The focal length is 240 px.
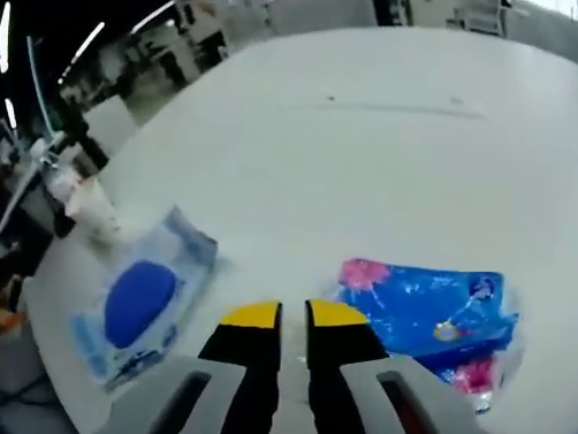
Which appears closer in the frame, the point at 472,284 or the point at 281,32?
the point at 472,284

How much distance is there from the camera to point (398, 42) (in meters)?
0.472

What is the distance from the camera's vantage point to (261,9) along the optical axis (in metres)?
1.937

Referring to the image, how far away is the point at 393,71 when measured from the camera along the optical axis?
361 millimetres

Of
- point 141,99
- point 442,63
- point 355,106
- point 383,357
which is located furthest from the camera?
point 141,99

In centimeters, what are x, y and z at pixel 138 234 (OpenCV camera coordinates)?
(-19.5, 2.7, 27.5)

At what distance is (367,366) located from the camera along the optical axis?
0.063 meters

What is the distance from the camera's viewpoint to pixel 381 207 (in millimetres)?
206

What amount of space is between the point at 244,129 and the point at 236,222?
0.182 m

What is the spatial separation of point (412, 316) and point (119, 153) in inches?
25.59

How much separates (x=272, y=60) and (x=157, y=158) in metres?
0.426

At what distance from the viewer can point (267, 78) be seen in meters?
0.477

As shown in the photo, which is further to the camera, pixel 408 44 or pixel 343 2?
pixel 343 2

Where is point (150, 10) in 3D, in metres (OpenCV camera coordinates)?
(-2.518, -3.606, 2.634)

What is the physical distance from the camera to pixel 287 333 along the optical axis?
164mm

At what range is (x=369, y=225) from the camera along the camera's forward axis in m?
0.200

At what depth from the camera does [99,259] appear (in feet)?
0.881

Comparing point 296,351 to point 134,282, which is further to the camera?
point 134,282

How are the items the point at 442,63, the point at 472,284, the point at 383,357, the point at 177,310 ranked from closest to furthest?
the point at 383,357
the point at 472,284
the point at 177,310
the point at 442,63

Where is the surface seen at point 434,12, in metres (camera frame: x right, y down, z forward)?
(1.720, -2.291, 1.663)

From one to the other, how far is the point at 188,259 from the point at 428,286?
20.2 centimetres

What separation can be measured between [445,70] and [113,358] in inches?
25.47

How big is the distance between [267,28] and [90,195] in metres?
2.736
